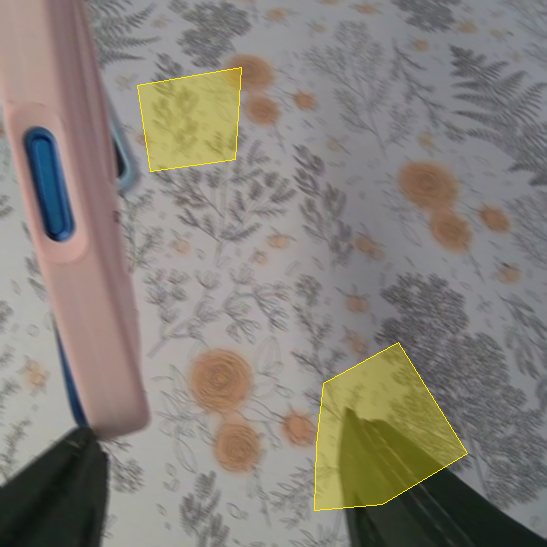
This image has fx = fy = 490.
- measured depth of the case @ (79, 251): 9 centimeters
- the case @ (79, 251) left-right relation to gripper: left
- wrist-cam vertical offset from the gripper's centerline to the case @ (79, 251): up by 4 centimeters
